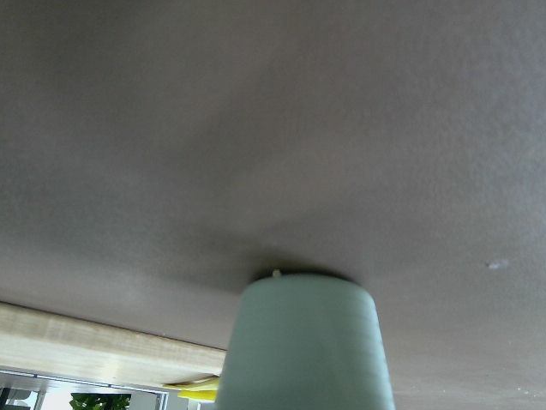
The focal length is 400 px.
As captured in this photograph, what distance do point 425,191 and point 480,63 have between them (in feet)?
0.132

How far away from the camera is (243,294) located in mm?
165

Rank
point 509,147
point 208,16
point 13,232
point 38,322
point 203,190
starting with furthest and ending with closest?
point 38,322
point 13,232
point 203,190
point 509,147
point 208,16

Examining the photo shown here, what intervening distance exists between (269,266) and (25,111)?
9.7 centimetres

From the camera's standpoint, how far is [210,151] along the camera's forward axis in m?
0.092

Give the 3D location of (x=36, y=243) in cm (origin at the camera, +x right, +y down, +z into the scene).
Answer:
(-9.0, 1.4, 15.0)

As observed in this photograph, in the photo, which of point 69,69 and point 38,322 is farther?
point 38,322

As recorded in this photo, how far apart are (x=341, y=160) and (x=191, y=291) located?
123 mm

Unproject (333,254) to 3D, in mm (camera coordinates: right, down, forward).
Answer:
(21, 17, 140)

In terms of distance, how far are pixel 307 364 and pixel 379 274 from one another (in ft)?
0.148

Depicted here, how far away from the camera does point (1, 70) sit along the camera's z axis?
0.075 m

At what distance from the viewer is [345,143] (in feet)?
0.282

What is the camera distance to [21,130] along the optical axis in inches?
3.55

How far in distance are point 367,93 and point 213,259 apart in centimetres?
9.7

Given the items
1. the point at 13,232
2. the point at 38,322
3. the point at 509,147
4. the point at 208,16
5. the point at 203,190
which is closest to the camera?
the point at 208,16

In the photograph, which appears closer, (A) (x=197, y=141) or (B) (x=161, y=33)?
(B) (x=161, y=33)

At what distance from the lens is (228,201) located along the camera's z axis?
0.366 feet

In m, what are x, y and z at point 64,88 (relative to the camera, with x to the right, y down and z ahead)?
(-0.041, -0.023, 0.078)

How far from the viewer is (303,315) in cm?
14.2

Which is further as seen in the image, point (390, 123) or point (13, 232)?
point (13, 232)

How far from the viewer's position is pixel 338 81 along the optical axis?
0.071 metres

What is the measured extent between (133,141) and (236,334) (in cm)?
9.0

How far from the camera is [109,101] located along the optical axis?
8.0 centimetres
